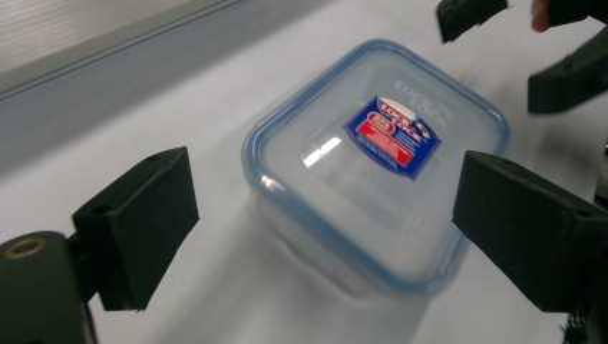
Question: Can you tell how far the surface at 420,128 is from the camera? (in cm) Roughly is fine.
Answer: 14

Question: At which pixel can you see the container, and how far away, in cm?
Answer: 373,162, 13 centimetres

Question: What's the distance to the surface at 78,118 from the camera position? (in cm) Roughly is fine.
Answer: 17

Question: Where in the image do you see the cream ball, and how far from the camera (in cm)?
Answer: no cream ball in this image

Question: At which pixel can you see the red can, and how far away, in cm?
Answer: no red can in view

